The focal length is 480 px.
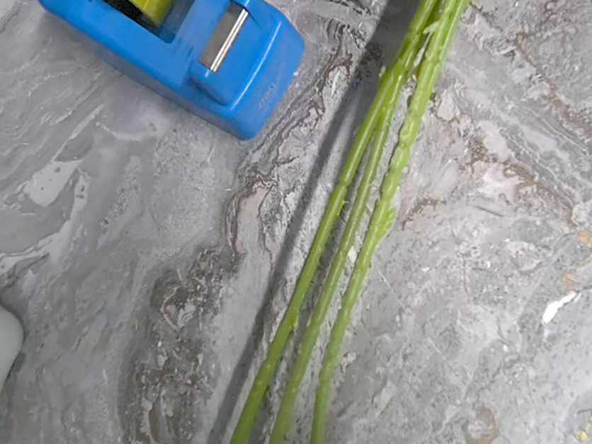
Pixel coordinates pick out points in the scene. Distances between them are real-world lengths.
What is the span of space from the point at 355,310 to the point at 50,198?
167 millimetres

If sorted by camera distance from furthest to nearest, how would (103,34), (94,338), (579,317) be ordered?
1. (94,338)
2. (103,34)
3. (579,317)

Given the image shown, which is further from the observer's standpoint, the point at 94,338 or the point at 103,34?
the point at 94,338

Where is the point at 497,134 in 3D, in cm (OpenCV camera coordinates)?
(7.8, -3.2, 18.5)

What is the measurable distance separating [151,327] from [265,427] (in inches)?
2.69

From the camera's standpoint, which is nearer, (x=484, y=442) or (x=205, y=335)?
(x=484, y=442)

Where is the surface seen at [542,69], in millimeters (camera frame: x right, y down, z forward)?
(94, -55, 182)

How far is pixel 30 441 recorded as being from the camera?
237 mm

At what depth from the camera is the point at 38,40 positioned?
0.26 m

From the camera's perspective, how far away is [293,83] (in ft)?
0.70

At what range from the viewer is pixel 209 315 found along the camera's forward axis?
0.704ft

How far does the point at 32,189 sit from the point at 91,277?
0.06m

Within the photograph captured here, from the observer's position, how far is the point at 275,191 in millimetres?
211

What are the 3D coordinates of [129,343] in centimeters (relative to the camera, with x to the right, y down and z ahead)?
(-7.9, 5.4, 22.5)

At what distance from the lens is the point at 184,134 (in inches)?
8.99

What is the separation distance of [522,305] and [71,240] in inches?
8.23

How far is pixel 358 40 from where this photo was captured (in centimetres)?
20.6

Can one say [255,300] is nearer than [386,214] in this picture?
No

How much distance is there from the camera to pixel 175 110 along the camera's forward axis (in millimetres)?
231

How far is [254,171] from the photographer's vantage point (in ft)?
0.70

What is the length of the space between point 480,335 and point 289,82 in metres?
0.13

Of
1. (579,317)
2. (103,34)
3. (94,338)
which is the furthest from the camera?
(94,338)

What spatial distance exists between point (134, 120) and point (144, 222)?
49mm
